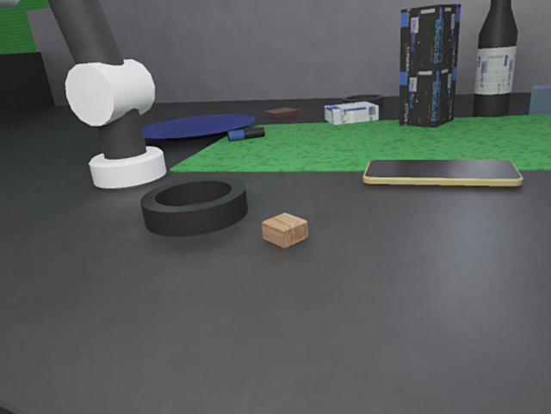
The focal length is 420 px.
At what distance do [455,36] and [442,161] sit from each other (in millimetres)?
316

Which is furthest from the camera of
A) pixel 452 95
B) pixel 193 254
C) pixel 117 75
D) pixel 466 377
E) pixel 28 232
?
pixel 452 95

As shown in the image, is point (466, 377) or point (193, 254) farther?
point (193, 254)

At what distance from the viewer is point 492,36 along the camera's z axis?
702mm

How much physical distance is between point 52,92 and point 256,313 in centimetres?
179.4

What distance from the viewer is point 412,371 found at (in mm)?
206

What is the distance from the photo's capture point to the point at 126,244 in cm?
37.5

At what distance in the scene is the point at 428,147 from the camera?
59.3cm

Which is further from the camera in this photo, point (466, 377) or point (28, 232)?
point (28, 232)

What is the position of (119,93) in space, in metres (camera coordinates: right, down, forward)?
(-0.184, -0.133, 0.496)

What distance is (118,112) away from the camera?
50.9 centimetres

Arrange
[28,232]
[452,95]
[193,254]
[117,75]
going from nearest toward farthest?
[193,254]
[28,232]
[117,75]
[452,95]

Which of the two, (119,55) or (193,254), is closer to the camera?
(193,254)

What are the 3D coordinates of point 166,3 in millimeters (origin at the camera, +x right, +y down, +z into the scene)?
(-344, -640, 1330)

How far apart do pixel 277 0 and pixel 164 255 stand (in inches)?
40.44

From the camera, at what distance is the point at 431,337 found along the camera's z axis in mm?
227

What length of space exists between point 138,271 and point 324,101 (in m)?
0.917

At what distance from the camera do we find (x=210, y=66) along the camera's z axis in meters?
1.340

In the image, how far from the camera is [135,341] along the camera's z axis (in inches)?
9.67

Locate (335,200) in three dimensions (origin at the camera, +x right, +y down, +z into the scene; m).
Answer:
(0.061, -0.007, 0.433)

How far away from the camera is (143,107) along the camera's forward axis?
0.552m

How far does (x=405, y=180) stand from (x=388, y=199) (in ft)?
0.142

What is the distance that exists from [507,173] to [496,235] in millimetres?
134
